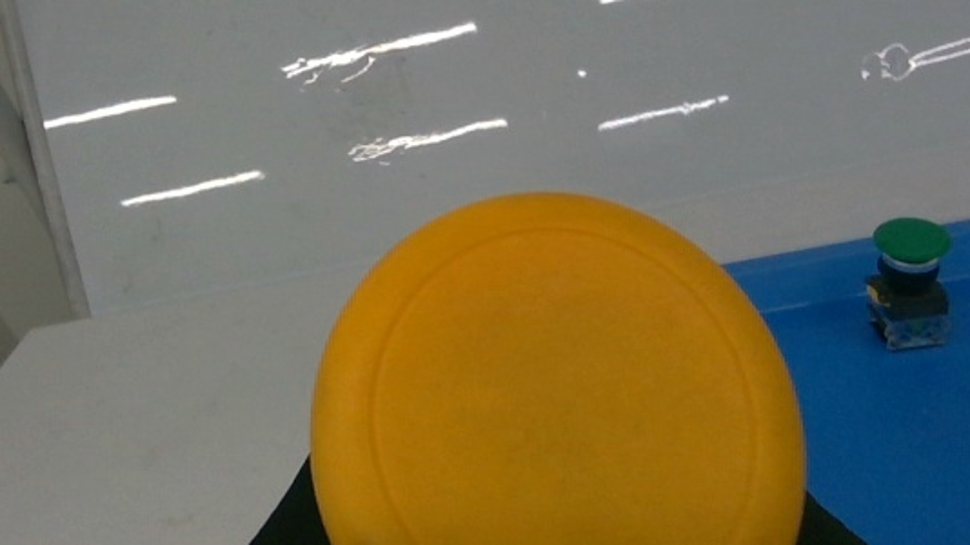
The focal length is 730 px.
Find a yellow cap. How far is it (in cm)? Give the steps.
Location: (558, 406)
Edge pixels: (315, 397), (794, 397)
Span in pixels = 794 - 315 = 479 px
Physical span ≈ 4.4 cm
Depth = focal length × physical span / span in pixels = 730 × 4.4 / 479 = 6.7 cm
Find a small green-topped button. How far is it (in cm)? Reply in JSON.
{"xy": [909, 238], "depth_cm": 41.7}
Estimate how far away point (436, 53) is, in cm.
68.3
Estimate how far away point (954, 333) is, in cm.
44.6
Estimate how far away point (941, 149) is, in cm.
62.7
